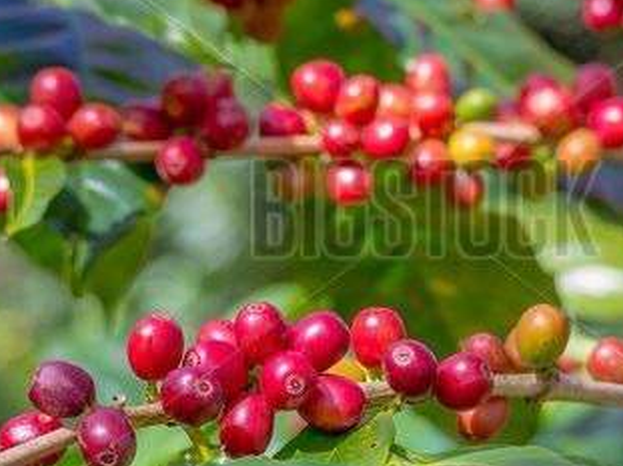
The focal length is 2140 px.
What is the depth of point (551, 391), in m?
0.55
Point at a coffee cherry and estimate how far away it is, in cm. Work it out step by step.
Position in the image: (61, 389)
Opposite edges: (33, 383), (93, 397)
Size in pixels = sqrt((93 - 33)^2 + (397 - 383)^2) = 62 px
True size: about 1.4 cm
Depth = focal length * true size / size in pixels = 2140 * 1.4 / 62 = 48.3 cm
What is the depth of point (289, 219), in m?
0.76
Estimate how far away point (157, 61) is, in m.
0.73
